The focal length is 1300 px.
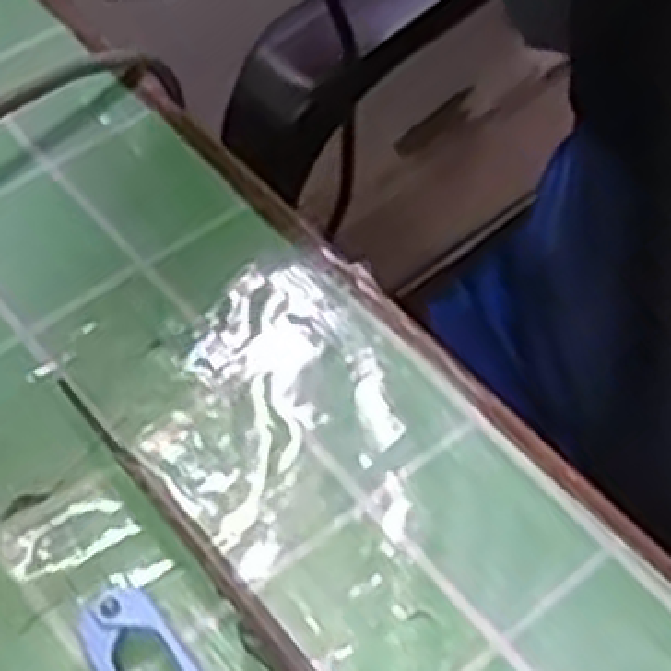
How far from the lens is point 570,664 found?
12.00 inches

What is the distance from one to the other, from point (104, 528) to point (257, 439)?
45mm

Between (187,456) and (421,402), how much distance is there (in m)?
0.063

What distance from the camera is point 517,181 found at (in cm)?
116.0

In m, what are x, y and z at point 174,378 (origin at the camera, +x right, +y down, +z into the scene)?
(-0.043, 0.012, 0.348)

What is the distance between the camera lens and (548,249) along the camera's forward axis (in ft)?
1.450

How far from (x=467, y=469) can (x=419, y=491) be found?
0.048 feet

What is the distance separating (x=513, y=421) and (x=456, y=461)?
19 mm

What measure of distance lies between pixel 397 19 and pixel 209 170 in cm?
13.4

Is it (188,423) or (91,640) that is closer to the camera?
(91,640)

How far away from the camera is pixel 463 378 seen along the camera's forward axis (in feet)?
1.145

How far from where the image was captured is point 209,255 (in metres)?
0.372

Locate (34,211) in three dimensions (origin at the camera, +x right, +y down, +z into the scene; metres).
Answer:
(-0.088, -0.036, 0.380)

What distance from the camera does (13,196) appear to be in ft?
1.258

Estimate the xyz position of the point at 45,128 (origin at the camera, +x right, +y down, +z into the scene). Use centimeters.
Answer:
(-8.8, -6.3, 39.6)

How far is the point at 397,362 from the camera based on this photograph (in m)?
0.351

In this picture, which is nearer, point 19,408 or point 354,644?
point 354,644

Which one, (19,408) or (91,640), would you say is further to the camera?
(19,408)

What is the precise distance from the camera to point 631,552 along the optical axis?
0.321 meters

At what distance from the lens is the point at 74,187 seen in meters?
0.386

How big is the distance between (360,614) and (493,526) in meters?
0.041
